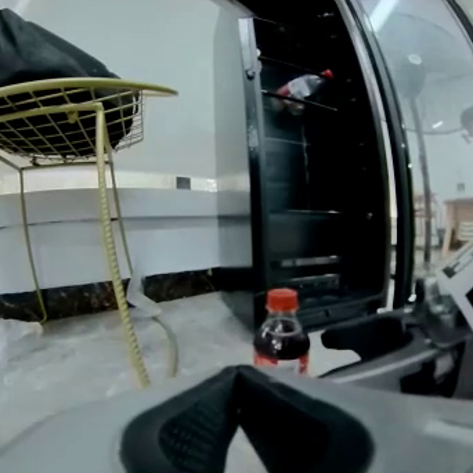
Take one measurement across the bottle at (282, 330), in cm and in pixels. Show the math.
Actual span ≈ 4.5 cm
Opposite edges: (257, 330), (303, 330)
Span in the image = 303 - 257 = 46 px
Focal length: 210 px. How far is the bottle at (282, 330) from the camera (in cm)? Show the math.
Depth = focal length × actual span / span in the image = 210 × 4.5 / 46 = 20.5 cm
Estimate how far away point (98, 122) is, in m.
0.23
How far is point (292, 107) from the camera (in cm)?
61.9
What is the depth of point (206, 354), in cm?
36.8
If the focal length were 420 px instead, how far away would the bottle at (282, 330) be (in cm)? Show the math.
Depth = focal length × actual span / span in the image = 420 × 4.5 / 46 = 41.1 cm
